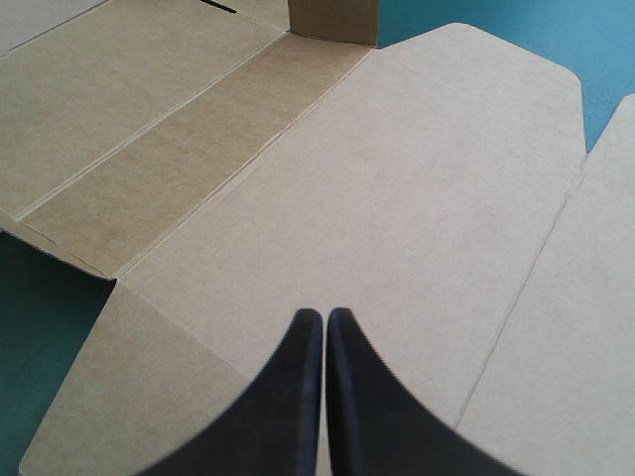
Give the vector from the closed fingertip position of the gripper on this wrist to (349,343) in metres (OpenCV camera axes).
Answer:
(0.005, -0.006, -0.024)

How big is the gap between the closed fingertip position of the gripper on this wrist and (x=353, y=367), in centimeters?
3.3

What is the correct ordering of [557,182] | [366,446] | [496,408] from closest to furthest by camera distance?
[366,446] → [496,408] → [557,182]

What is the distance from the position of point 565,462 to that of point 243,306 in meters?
0.175

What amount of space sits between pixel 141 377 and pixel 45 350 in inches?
2.21

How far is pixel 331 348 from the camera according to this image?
98mm

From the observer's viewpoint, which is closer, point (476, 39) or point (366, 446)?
point (366, 446)

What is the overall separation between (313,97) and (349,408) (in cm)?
34.0

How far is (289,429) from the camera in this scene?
70 mm

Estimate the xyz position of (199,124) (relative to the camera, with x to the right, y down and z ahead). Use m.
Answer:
(-0.087, -0.068, 0.367)

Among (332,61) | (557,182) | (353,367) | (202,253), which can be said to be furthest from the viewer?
(332,61)

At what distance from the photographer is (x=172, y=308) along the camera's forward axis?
0.887ft

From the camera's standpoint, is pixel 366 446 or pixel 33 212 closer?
pixel 366 446

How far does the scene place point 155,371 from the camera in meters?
0.248

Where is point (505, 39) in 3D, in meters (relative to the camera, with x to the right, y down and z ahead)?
(0.176, -0.164, 0.460)

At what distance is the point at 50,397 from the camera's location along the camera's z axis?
0.797 feet

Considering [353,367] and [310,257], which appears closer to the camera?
[353,367]

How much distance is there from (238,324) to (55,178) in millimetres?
166

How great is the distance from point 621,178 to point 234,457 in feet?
1.212

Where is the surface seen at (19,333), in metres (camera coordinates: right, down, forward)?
(-0.158, 0.063, 0.263)

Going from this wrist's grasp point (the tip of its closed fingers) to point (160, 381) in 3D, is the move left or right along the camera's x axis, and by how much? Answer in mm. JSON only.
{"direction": "left", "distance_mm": 79}

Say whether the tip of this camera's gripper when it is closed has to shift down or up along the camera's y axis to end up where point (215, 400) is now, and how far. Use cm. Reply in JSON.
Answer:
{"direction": "down", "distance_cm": 5.8}

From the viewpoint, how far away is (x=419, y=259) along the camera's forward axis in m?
0.299

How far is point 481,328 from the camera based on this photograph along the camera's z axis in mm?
272

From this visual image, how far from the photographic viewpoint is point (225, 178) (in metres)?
0.333

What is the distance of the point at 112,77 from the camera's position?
0.397m
